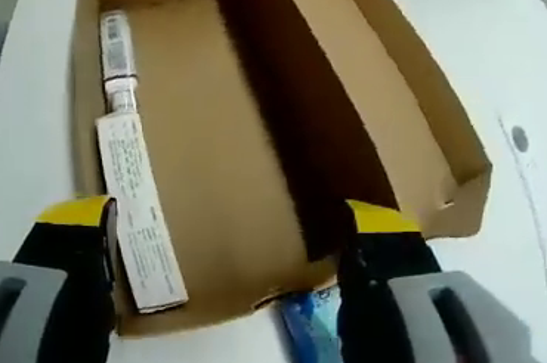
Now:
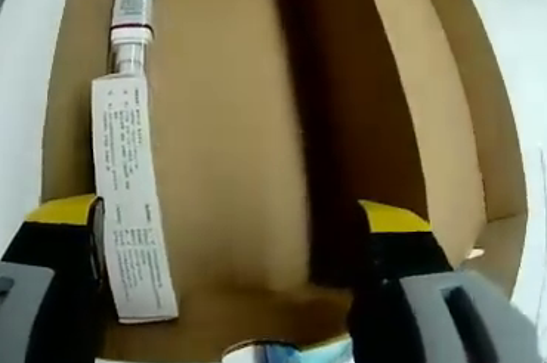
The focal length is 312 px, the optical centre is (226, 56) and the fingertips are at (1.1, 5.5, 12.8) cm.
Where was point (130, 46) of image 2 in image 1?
[122, 93]
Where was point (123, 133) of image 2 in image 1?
[126, 157]
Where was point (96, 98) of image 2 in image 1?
[101, 131]
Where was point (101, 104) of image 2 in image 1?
[106, 135]
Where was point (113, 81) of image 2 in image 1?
[113, 119]
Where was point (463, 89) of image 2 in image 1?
[408, 86]
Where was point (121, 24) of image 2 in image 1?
[112, 76]
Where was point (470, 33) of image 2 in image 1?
[404, 38]
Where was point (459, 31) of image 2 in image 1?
[393, 38]
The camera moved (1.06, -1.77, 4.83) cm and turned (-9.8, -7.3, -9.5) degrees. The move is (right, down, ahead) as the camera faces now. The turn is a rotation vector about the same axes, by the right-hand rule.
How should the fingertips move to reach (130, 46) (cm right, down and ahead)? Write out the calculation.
In image 1: (122, 93)
Lens distortion: too large to triangulate
Depth ≈ 19.4 cm
Right of the camera ≈ -6.2 cm
Down from the camera ≈ -0.7 cm
From the fingertips = (right, down, depth) - fingertips = (-6.2, -0.7, 19.4) - (1.1, 5.5, 12.8) = (-7.3, -6.2, 6.6) cm
If I closed now, would that point be between the fingertips? no
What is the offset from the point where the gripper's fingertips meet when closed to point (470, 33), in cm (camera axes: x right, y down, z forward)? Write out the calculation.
In image 1: (404, 38)
Lens distortion: too large to triangulate
Depth ≈ 20.6 cm
Right of the camera ≈ 20.8 cm
Down from the camera ≈ -2.0 cm
From the fingertips = (right, down, depth) - fingertips = (20.8, -2.0, 20.6) - (1.1, 5.5, 12.8) = (19.7, -7.5, 7.8) cm
If I closed now, would that point be between the fingertips? no
